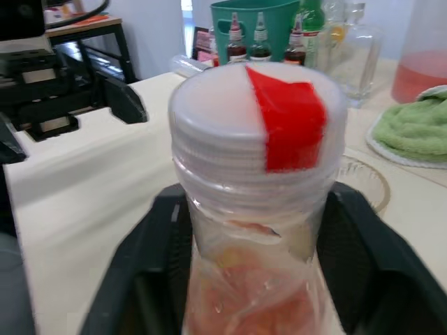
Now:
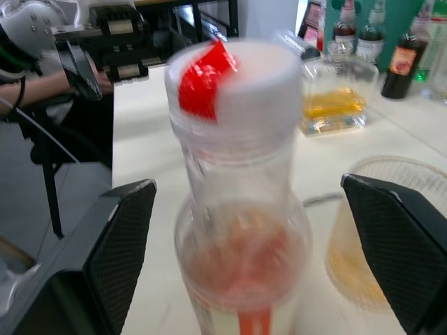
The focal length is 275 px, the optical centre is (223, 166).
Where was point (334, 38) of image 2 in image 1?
[228, 58]
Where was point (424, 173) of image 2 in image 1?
[343, 163]
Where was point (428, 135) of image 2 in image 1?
hidden
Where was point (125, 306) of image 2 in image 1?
on the gripper
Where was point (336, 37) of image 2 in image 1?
[231, 56]
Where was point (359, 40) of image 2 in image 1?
[251, 57]
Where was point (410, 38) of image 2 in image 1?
[291, 50]
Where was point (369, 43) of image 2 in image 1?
[259, 58]
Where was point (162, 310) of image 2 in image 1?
out of view
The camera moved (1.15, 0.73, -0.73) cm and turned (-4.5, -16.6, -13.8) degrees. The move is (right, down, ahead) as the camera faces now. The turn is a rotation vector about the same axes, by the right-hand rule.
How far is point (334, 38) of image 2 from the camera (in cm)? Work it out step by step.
Same point in image 1: (228, 58)
Lens distortion: small
With the camera's turn undone = (228, 58) rotated by (4.5, 16.6, 13.8) degrees = (343, 39)
Parallax in x = 343 − 334 = 9 px, too small to triangulate
Depth by eye ≈ 47.1 cm
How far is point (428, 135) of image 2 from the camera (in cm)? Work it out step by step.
Same point in image 1: hidden, so can't triangulate
Depth by eye ≈ 36.8 cm
